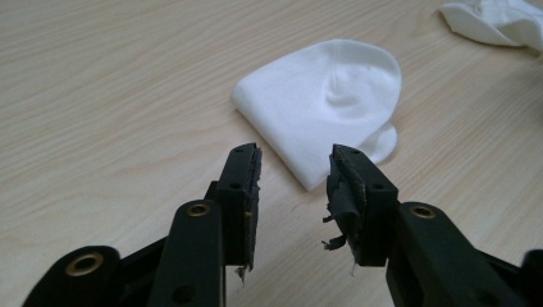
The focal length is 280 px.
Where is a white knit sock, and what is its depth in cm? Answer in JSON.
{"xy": [315, 100], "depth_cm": 17.9}
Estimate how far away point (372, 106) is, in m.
0.172
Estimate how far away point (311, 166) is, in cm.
15.5
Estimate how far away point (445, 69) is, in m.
0.228
